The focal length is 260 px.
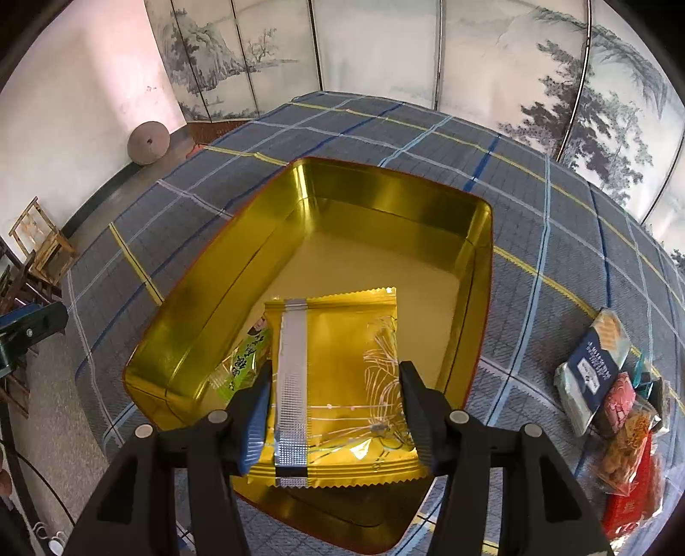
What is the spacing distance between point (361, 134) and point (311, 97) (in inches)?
11.30

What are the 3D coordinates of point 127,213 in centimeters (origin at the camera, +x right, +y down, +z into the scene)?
(-33.0, -13.0, 30.0)

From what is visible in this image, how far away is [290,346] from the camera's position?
113 millimetres

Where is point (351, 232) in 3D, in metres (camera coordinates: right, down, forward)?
(0.012, -0.056, 0.225)

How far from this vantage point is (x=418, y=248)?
0.211 metres

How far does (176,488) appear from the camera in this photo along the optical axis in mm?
115

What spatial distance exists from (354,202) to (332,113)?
1.001 feet

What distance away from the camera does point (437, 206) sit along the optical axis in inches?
7.86

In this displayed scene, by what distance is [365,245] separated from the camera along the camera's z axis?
8.53 inches

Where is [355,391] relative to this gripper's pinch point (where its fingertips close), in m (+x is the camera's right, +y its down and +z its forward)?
(0.006, 0.002, -0.026)

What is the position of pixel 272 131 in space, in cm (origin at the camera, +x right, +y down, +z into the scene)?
(-11.1, -28.5, 38.0)

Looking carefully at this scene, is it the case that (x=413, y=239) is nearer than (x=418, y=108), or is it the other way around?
(x=413, y=239)

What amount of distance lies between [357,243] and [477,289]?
0.342 ft

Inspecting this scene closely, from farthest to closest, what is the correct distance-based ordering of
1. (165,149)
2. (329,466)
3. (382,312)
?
(165,149), (382,312), (329,466)

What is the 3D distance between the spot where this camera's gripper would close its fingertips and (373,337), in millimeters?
25

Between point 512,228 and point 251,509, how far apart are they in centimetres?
32.7

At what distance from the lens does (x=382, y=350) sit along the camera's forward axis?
11.5 cm

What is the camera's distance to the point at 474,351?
118 millimetres

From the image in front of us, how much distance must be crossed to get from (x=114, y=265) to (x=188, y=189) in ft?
0.480

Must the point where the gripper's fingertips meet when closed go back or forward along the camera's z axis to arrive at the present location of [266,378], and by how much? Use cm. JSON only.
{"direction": "back", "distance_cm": 3.1}

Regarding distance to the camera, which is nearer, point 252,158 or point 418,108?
point 252,158

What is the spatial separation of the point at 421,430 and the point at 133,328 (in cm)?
24.4

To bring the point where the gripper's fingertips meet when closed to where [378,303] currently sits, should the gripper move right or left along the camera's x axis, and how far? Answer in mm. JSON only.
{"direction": "right", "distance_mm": 20}

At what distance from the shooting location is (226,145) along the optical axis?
37.0 centimetres

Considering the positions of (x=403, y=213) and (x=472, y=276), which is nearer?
(x=472, y=276)

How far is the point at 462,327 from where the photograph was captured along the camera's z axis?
17.1cm

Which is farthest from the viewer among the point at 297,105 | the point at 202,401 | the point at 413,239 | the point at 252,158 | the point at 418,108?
the point at 297,105
